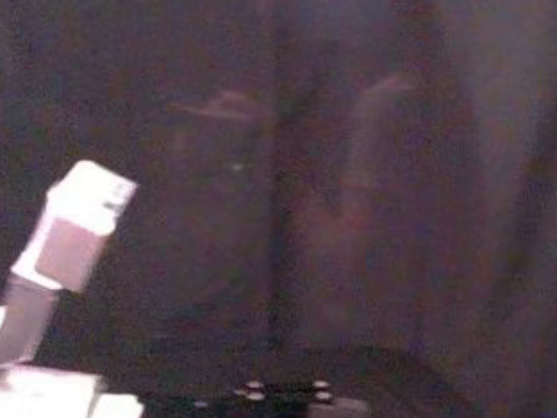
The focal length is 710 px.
less depth (point 138,140 vs point 147,417):
point 147,417
Euclidean distance point 161,118 to point 147,417:
463 millimeters
depth of point 161,118:
804 millimeters
sensor-to-point 150,25 distance:
781 millimeters
camera depth of point 63,34:
775 millimeters
camera-to-point 382,192 distance:
847 millimeters
point 199,297 depth (from camera):
856 millimeters
